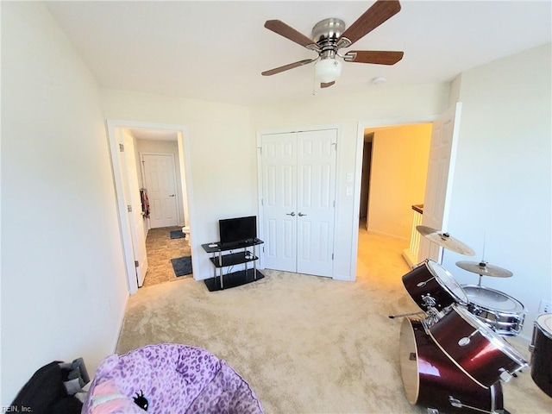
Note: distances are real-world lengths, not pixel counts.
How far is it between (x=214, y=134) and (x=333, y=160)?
1608 mm

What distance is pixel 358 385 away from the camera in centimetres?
163

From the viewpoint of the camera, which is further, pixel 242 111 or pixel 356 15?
pixel 242 111

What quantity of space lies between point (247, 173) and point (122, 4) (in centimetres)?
224

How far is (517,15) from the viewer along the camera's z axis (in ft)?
4.75

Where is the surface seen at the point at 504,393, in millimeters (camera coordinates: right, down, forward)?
(1524, 1243, 1546)

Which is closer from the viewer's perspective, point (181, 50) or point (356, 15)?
point (356, 15)

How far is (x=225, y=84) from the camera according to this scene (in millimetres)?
2463

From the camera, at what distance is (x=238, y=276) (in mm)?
3303

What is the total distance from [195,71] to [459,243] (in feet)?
8.62

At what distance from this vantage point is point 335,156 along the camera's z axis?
297 centimetres

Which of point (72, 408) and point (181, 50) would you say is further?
point (181, 50)

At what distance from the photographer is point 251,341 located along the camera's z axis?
6.78 feet

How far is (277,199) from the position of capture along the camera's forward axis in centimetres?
335

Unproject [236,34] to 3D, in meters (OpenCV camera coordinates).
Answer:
(-0.27, -1.18, 1.59)

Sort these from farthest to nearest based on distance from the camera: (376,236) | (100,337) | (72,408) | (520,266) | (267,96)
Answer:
1. (376,236)
2. (267,96)
3. (520,266)
4. (100,337)
5. (72,408)

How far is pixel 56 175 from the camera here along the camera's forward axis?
127cm

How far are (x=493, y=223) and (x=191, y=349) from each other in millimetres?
2677

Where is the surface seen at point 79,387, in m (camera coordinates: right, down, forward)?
(-0.87, 0.80, 1.03)

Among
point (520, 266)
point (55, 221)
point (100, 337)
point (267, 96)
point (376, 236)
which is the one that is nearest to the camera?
point (55, 221)

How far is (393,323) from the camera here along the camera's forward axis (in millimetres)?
2264

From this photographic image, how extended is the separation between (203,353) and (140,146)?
5871mm

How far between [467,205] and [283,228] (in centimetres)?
211
